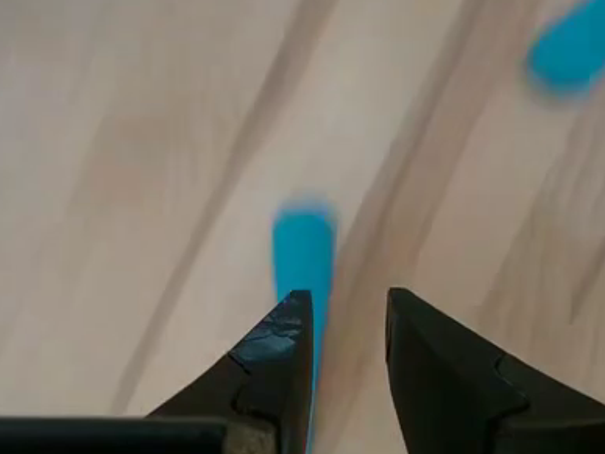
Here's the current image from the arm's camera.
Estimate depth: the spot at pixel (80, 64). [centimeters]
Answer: Depth: 17.9 cm.
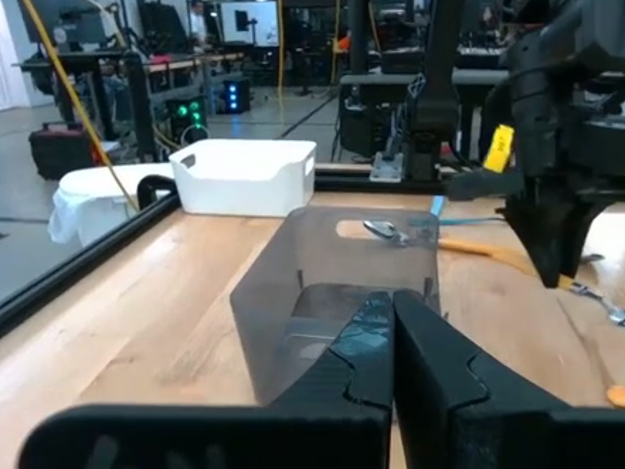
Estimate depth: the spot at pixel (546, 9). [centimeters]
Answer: Depth: 33.4 cm.
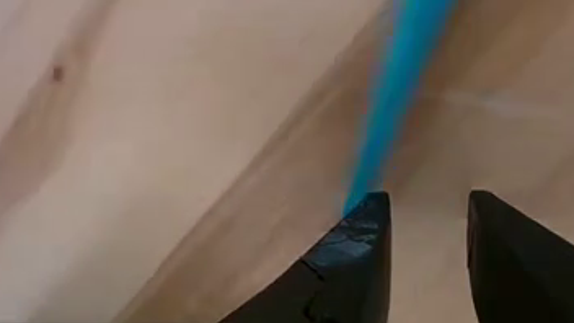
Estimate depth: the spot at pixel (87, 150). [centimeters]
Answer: Depth: 13.0 cm.
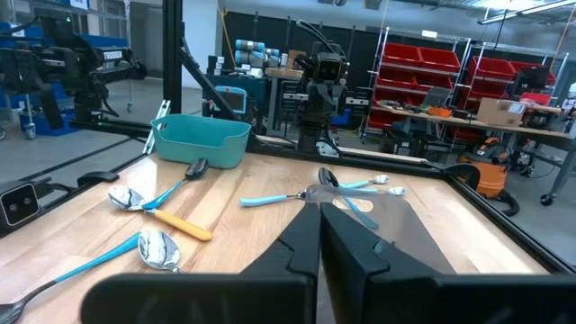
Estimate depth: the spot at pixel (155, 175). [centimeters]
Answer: Depth: 56.2 cm.
